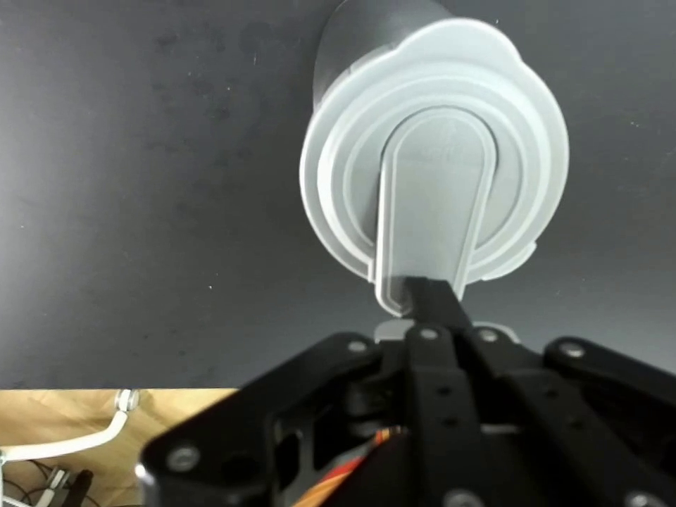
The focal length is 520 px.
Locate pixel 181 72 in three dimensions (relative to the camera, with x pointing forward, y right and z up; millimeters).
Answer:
(385, -116, 134)

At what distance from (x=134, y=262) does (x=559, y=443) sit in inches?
17.39

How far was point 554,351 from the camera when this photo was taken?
121 millimetres

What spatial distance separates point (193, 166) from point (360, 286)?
0.18 m

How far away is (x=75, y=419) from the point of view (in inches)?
63.16

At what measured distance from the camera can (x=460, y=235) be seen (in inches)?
6.94

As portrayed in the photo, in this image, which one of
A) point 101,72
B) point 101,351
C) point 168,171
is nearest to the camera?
point 101,72

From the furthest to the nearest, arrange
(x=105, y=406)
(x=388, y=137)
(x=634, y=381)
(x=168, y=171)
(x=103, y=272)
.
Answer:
1. (x=105, y=406)
2. (x=103, y=272)
3. (x=168, y=171)
4. (x=388, y=137)
5. (x=634, y=381)

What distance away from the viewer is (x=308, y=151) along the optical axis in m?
0.17

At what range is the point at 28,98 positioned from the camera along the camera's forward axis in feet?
1.29

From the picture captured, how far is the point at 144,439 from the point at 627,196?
1.62m

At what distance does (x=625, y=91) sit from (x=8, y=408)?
1815 millimetres

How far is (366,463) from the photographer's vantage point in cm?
8.9

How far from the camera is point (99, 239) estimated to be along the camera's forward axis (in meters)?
0.46

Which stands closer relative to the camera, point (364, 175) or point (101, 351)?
point (364, 175)

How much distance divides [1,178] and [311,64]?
0.898ft

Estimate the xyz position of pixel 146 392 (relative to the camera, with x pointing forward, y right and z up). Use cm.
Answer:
(154.5, -57.5, -41.7)

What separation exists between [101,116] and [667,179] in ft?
1.50

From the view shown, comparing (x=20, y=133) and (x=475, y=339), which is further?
(x=20, y=133)

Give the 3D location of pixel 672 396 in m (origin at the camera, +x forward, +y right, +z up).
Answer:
(0.104, 0.068, -0.029)

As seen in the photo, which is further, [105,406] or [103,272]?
[105,406]

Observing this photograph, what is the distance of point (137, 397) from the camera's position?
1.55 meters

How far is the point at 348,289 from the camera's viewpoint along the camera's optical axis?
481mm
